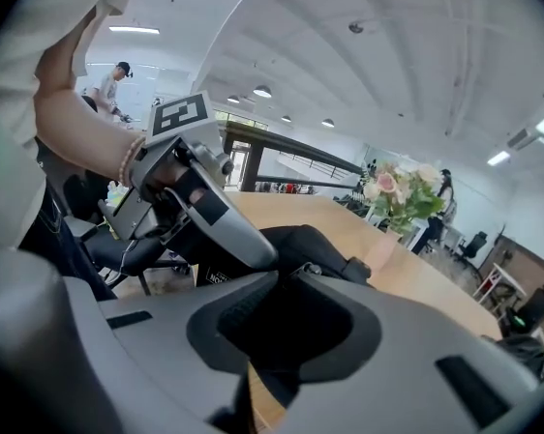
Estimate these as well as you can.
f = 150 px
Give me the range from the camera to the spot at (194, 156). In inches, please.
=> ~4.5 in.
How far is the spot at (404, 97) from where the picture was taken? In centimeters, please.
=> ~225.0 cm.
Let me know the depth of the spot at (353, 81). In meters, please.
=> ~2.702 m.
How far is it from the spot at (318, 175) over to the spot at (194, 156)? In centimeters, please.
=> ~609.7 cm.
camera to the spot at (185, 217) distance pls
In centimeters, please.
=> ~13.0 cm.
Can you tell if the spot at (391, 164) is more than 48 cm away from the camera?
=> No.
